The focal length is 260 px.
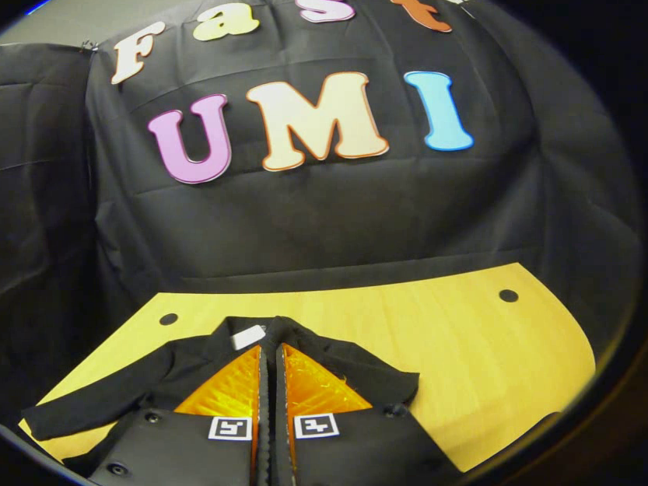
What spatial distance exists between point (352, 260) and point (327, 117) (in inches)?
18.73

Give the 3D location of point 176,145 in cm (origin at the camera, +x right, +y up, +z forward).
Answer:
(-44.7, 36.8, 66.7)

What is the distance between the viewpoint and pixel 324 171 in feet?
2.253

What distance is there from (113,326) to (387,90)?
4.794ft

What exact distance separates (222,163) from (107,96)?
68.9 cm

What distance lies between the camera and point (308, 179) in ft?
2.282

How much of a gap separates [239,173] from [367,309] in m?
0.541

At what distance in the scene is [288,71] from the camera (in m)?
0.590

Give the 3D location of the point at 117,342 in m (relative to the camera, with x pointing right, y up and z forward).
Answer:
(-0.471, -0.267, 0.412)

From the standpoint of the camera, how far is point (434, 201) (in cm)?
70.2

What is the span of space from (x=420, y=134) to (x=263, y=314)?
0.672 m

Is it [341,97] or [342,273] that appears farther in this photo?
[342,273]

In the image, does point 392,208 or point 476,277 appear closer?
point 476,277

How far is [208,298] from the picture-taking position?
0.613 meters

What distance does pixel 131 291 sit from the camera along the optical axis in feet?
2.728

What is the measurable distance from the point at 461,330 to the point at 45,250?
3.900ft

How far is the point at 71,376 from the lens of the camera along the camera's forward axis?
259 mm

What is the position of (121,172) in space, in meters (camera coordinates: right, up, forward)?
(-0.720, 0.322, 0.697)

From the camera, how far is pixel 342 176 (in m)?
0.689

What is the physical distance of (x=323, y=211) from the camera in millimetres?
726
